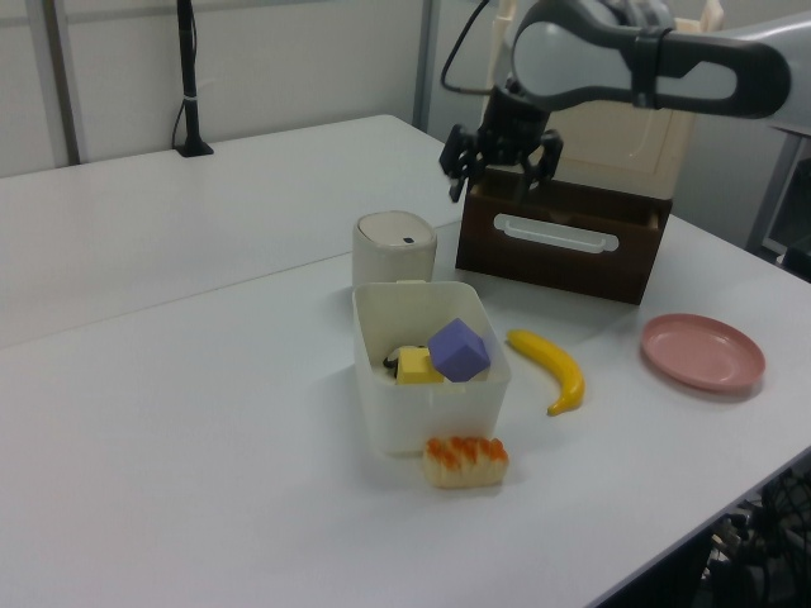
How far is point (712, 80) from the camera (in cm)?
62.3
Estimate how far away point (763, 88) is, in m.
0.605
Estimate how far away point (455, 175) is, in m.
0.962
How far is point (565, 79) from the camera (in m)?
0.702
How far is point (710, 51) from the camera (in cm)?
61.9
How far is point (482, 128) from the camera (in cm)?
92.9
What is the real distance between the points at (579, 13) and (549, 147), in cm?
27.8
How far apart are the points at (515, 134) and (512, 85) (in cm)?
6.5
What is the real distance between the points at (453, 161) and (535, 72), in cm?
23.4
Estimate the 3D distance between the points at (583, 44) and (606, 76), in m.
0.035
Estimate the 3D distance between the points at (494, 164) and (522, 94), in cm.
11.7
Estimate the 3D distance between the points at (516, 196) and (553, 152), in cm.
8.6
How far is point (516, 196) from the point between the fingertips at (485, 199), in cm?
4.4
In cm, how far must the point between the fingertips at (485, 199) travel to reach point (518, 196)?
4.5
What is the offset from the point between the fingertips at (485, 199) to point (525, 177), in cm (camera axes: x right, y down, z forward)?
5.0, -2.6, -1.1
